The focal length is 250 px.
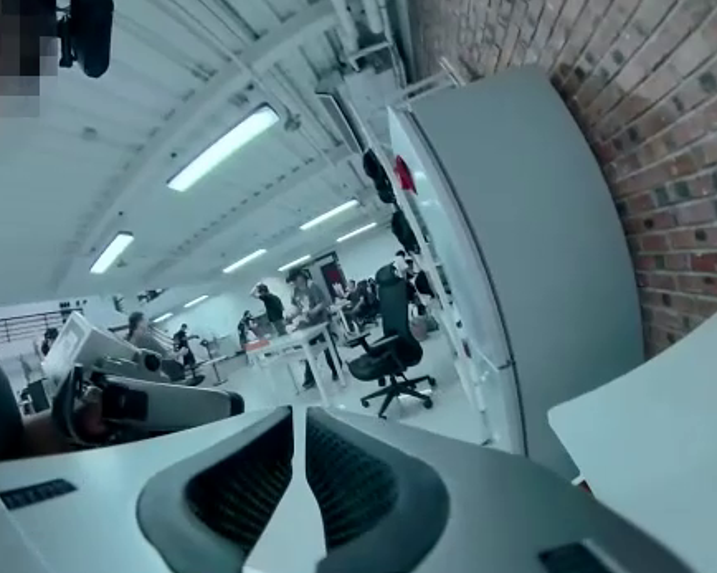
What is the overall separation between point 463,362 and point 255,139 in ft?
9.271

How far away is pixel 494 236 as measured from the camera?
2.347ft

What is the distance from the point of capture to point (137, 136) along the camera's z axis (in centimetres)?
143.6

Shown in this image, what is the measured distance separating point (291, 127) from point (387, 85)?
1.007 metres

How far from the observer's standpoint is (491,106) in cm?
67.7

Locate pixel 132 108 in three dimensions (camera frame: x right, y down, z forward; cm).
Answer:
(-169.2, -146.5, 117.3)

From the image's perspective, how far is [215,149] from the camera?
1731mm

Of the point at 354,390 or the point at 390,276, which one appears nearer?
the point at 390,276

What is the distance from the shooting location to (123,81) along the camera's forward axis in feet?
3.065

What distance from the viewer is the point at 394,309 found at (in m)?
2.149

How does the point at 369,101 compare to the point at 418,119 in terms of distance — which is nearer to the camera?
the point at 418,119

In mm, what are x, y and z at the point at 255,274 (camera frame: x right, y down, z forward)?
(-1736, -196, 3945)

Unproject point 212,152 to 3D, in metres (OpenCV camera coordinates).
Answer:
(-1.222, -1.196, 1.747)

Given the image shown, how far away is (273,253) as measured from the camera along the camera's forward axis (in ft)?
13.189

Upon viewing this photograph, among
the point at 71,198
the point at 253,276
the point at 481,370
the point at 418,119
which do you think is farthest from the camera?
the point at 253,276

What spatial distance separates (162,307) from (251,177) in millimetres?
2581

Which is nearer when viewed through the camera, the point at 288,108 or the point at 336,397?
the point at 288,108

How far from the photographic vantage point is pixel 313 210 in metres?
4.068

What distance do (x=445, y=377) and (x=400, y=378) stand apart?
444mm

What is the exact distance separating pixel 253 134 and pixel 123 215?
206.0cm

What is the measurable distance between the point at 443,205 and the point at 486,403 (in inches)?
38.84

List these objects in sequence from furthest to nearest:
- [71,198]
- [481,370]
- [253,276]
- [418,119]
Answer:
[253,276] > [71,198] > [481,370] > [418,119]

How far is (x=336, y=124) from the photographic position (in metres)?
2.436
